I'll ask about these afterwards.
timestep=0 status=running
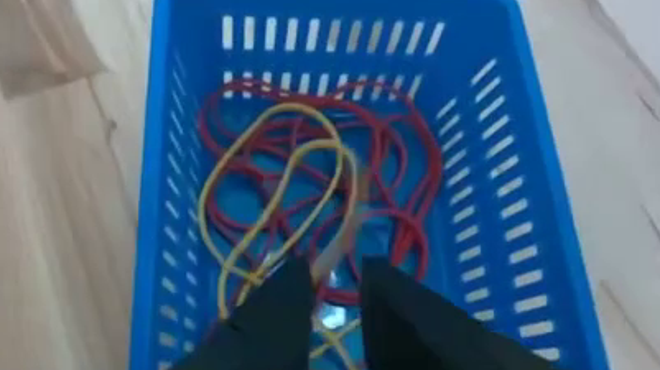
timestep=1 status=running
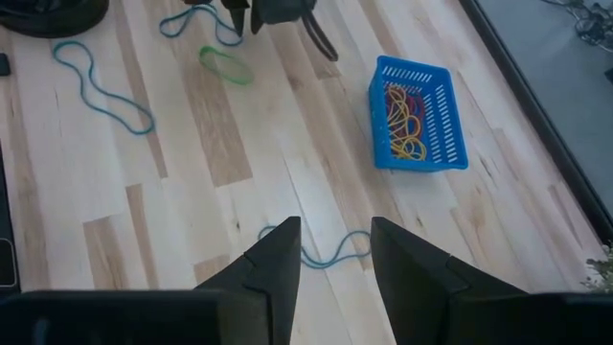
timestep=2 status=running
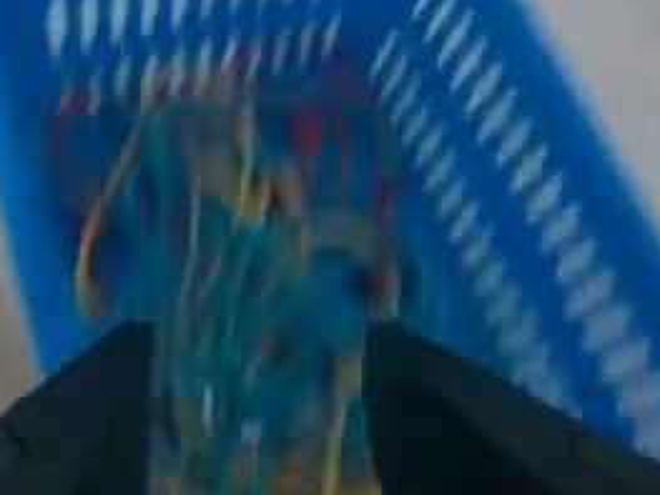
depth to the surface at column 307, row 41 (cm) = 21.0
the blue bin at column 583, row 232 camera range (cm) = 17.5
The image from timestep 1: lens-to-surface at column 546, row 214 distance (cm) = 47.6
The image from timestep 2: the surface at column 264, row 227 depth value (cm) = 19.0
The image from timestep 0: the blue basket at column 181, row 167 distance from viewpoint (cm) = 15.7
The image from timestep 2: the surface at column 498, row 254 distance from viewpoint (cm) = 19.7
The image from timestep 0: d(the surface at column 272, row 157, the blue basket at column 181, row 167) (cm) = 4.7
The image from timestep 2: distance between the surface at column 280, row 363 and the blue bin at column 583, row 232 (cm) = 6.8
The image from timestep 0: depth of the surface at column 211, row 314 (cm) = 17.5
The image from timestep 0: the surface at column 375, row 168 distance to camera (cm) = 19.2
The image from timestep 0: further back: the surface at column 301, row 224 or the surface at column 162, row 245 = surface at column 301, row 224
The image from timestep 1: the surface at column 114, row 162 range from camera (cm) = 33.2
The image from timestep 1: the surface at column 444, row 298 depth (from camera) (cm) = 6.0
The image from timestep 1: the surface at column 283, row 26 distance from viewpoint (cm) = 45.8
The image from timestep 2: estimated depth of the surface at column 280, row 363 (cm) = 18.1
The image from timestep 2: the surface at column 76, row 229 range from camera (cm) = 18.4
